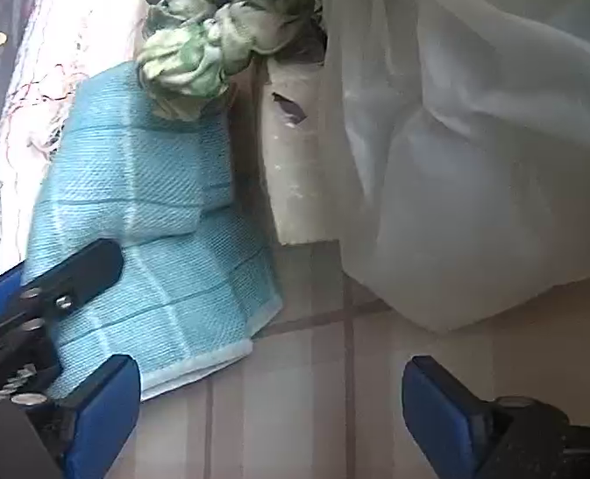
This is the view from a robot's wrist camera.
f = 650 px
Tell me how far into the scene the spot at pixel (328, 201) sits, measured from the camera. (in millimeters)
Approximately 189 millimeters.
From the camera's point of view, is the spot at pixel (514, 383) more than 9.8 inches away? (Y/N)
N
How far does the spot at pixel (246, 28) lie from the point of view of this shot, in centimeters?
Maybe 17.8 centimeters.
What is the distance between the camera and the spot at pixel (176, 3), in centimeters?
20.1 centimeters.
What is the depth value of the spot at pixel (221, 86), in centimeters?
Close to 19.7 centimeters.
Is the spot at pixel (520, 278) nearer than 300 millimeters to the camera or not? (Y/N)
Y
